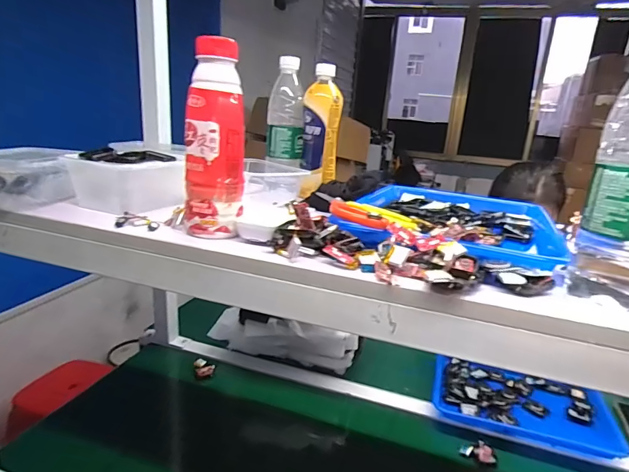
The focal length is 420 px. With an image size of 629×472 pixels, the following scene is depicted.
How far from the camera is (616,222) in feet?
1.030

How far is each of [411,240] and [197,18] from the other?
0.995 m

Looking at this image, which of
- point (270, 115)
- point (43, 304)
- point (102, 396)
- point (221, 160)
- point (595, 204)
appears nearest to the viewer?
point (595, 204)

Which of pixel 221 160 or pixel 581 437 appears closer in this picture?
pixel 221 160

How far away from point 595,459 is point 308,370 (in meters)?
0.552

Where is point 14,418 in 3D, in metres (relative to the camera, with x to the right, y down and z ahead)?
(-0.906, 0.552, 1.257)

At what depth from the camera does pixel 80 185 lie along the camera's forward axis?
0.523 m

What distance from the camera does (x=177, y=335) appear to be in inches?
38.72

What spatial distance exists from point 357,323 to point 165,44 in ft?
2.279

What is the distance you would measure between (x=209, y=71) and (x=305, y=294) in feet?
0.783

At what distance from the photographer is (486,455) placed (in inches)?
28.21

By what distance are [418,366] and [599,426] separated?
1.119 ft

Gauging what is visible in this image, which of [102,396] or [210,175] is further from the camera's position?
[102,396]

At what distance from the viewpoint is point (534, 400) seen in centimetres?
84.0

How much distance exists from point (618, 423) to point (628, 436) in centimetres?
3.1

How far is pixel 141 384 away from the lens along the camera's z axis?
0.925 metres

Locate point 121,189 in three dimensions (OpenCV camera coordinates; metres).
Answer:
(-0.231, -0.055, 0.499)

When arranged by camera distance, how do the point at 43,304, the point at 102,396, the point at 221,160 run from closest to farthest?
the point at 221,160 < the point at 102,396 < the point at 43,304

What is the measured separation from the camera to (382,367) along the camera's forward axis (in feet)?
2.937

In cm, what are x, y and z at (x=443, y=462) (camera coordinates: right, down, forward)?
(25.6, 45.1, 82.9)

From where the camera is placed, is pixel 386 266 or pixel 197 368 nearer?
pixel 386 266

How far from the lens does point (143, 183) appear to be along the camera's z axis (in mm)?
512

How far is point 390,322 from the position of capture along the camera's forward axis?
37.2cm
